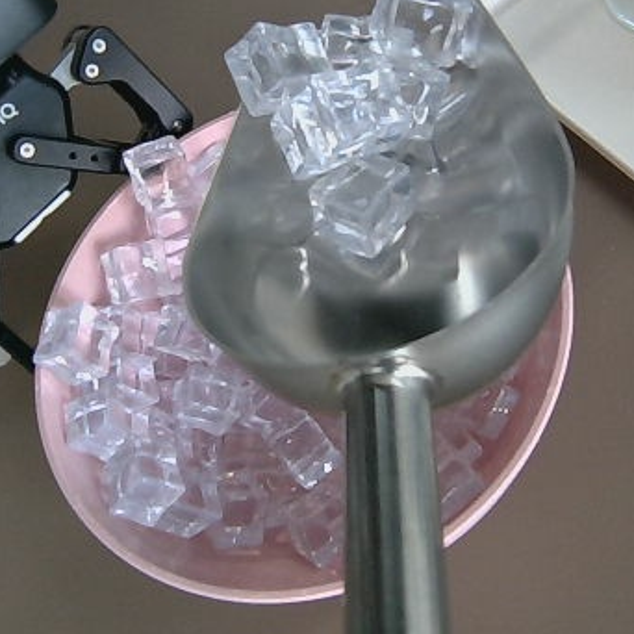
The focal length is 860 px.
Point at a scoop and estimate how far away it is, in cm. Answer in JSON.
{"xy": [384, 343], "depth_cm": 13.2}
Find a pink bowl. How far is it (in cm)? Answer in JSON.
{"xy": [269, 575], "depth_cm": 31.1}
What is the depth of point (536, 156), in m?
0.143
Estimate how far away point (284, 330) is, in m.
0.140
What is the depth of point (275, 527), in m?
0.328
